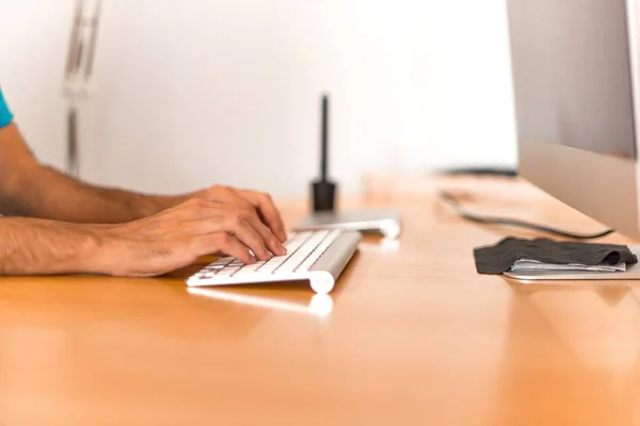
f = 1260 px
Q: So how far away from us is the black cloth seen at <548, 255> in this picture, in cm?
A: Roughly 125 cm.
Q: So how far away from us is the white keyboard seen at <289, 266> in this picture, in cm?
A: Roughly 116 cm.
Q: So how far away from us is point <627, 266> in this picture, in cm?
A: Roughly 123 cm.
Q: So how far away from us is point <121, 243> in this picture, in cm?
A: Roughly 119 cm.
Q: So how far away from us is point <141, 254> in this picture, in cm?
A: Roughly 119 cm.
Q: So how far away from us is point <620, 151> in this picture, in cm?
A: Roughly 100 cm.
